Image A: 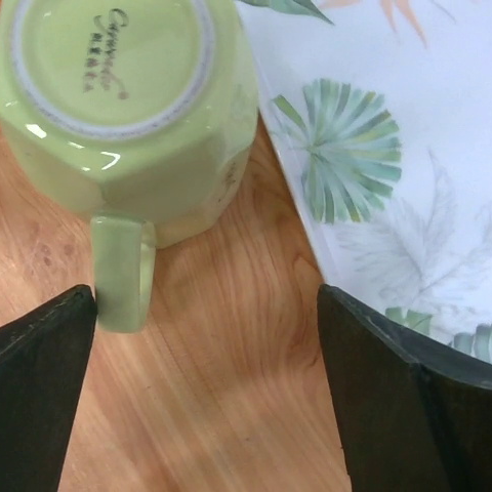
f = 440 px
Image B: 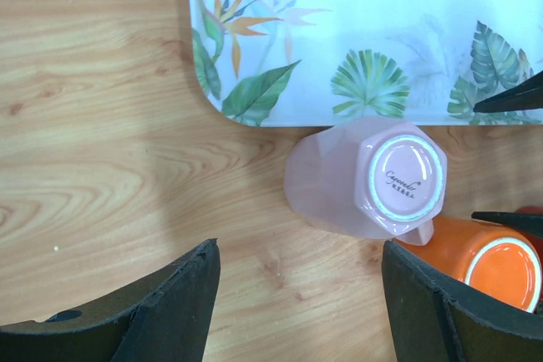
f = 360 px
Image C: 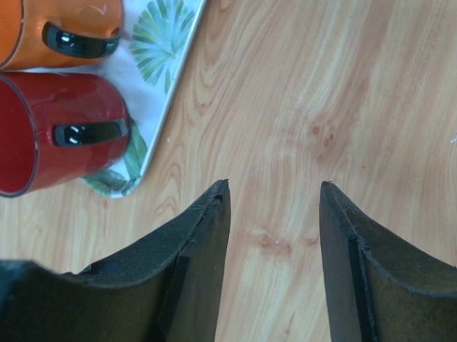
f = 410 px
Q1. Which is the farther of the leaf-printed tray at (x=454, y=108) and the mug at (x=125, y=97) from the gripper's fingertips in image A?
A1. leaf-printed tray

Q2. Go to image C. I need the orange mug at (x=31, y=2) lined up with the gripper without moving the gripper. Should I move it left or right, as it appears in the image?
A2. right

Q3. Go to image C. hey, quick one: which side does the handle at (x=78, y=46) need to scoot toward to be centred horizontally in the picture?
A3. right

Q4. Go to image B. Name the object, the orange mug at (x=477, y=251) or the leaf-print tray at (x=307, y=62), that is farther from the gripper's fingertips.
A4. leaf-print tray

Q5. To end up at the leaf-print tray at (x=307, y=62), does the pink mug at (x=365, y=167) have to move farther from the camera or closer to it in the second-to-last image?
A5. farther

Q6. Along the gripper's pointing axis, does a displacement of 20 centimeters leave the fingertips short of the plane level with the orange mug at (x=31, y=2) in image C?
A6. No

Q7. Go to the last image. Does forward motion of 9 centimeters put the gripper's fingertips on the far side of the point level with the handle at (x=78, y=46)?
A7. No

